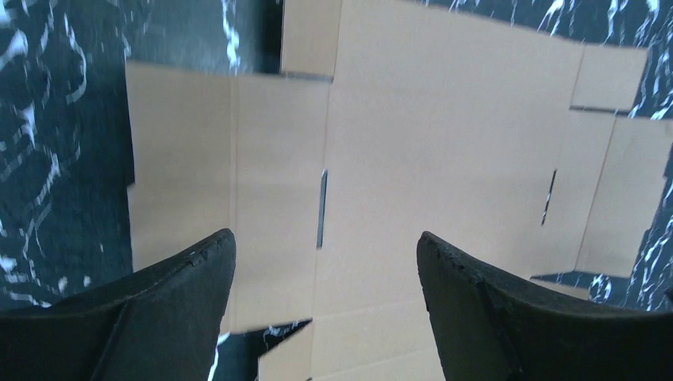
State the distance between the gripper fingertips and the slit seen at 555,170. Use centimetres. Spell it out. -> thirty-one centimetres
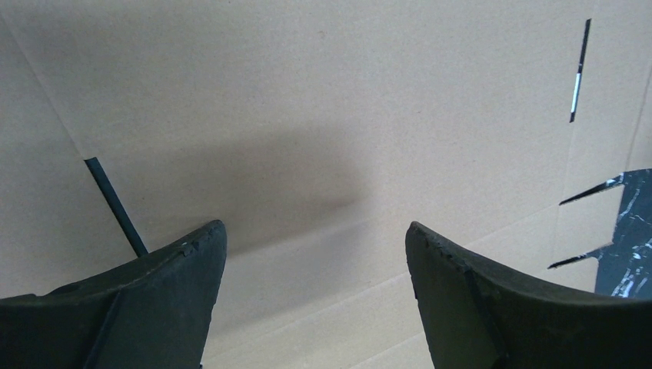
State the distance between the gripper fingertips and the slit seen at 94,164. Use centimetres. Spell it out. -> nine centimetres
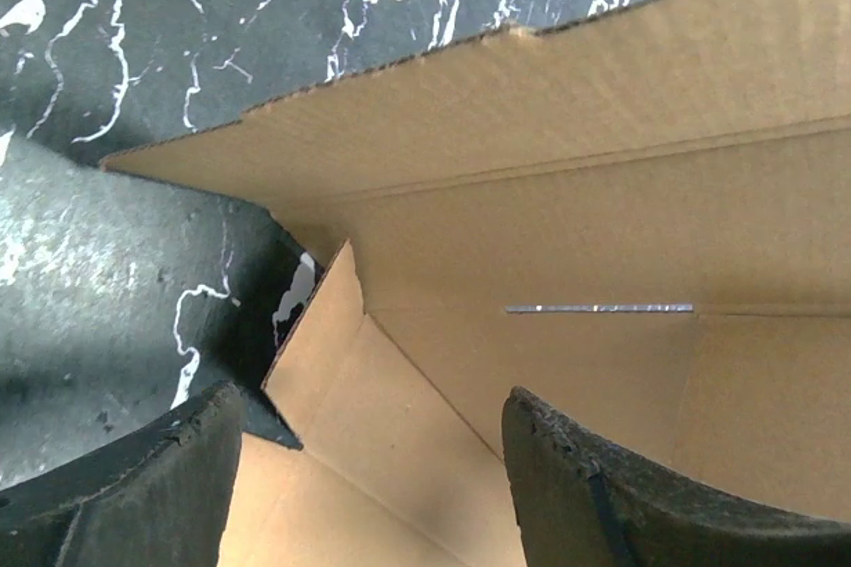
State the distance between the gripper fingertips and the box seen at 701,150. Use centimetres. Spell it out. -> nine centimetres
